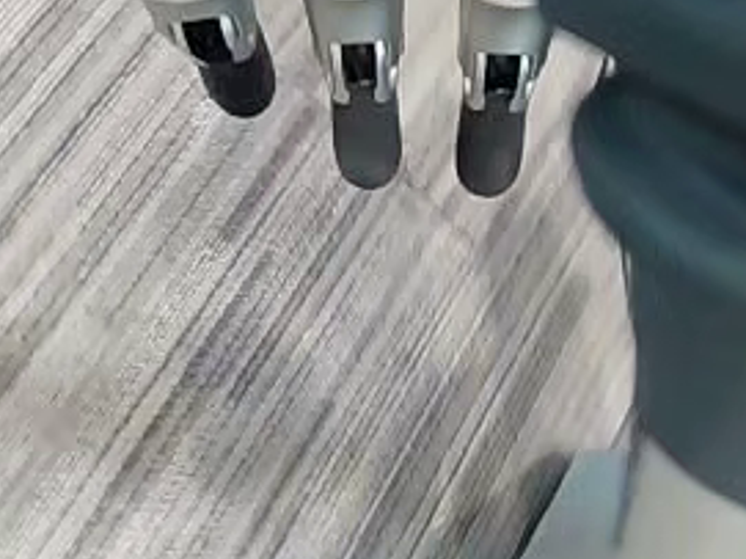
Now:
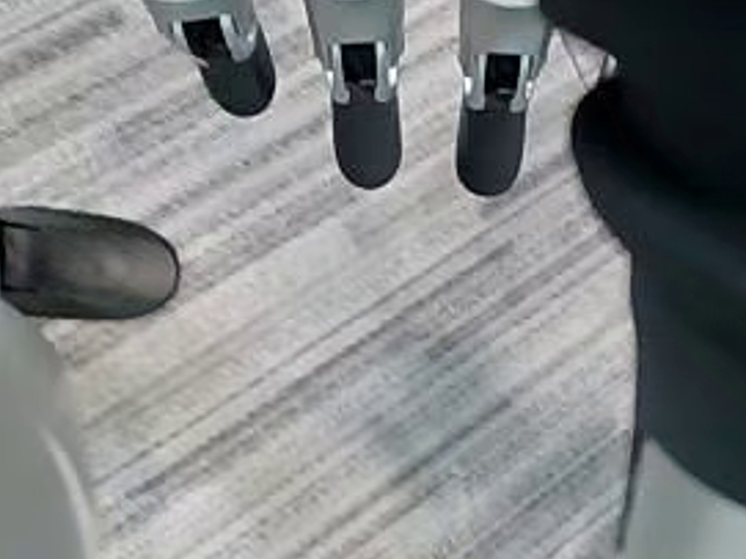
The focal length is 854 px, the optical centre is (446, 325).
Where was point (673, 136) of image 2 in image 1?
on the gripper
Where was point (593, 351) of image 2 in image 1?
[398, 321]
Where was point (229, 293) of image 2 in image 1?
[6, 432]
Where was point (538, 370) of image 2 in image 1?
[352, 363]
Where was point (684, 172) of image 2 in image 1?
on the gripper
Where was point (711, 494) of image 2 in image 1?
on the gripper
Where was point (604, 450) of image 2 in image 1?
[445, 406]
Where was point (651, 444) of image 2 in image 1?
on the gripper
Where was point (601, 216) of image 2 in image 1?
on the gripper
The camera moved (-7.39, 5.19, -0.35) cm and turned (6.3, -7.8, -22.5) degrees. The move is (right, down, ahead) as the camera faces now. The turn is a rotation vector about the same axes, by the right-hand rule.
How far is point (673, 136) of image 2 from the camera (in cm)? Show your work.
Match in image 1: it moves with the camera, so can't triangulate
Depth ≈ 6.1 cm
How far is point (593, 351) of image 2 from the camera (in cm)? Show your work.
Match in image 1: (398, 321)
Lens distortion: small
Corrected for the turn = (398, 321) rotated by (-6.3, 7.8, 22.5) degrees = (499, 417)
Shift in x = 499 - 593 = -94 px
Pixels from centre = 499 - 446 = 53 px
Depth = (focal length * move right - pixels from centre * move ahead) / shift = (854 * (-7.39) - 53 * (-0.35)) / (-94) = (-6311.06 - (-18.55)) / (-94) = -6292.51 / (-94) = 66.9 cm
